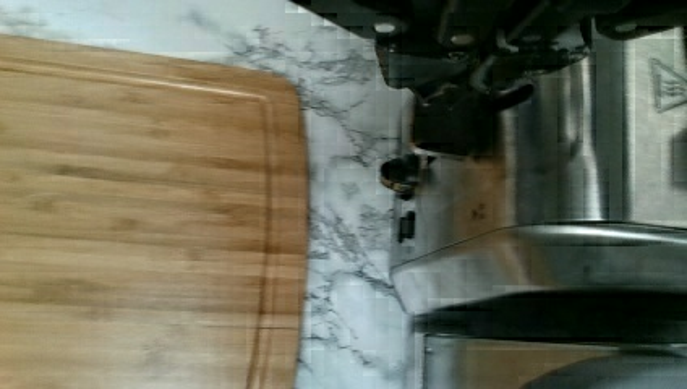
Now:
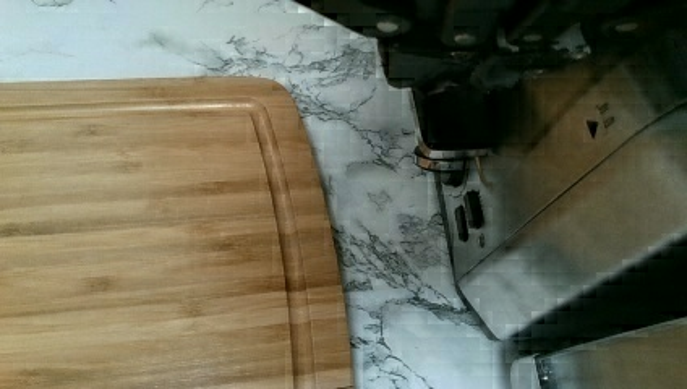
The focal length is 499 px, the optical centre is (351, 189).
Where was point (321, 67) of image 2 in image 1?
[327, 67]
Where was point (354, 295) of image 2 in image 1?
[313, 262]
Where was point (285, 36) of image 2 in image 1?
[303, 32]
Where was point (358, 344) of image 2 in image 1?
[310, 298]
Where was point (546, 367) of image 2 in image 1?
[428, 346]
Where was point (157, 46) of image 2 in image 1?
[195, 23]
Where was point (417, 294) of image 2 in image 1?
[361, 268]
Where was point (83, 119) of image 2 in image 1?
[128, 86]
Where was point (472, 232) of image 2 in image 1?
[405, 240]
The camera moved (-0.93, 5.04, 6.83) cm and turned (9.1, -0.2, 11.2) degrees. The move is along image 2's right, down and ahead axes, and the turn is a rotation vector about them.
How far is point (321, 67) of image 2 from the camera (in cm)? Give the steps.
In image 1: (327, 67)
Lens distortion: small
Corrected for the turn = (327, 67) rotated by (-9.1, 0.2, -11.2) degrees = (314, 155)
Parallax in y = 155 − 67 = 88 px
Pixels from centre = 155 − 189 = -34 px
Depth = (focal length × move down − pixels from centre × move ahead) / parallax = (499 × 5.04 − (-34) × 6.83) / 88 = (2514.96 − (-232.22)) / 88 = 2747.18 / 88 = 31.2 cm
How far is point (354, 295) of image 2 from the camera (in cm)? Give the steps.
In image 1: (313, 262)
Lens distortion: small
Corrected for the turn = (313, 262) rotated by (-9.1, 0.2, -11.2) degrees = (337, 351)
Parallax in y = 351 − 295 = 56 px
Pixels from centre = 351 − 189 = 162 px
Depth = (focal length × move down − pixels from centre × move ahead) / parallax = (499 × 5.04 − 162 × 6.83) / 56 = (2514.96 − 1106.46) / 56 = 1408.5 / 56 = 25.2 cm
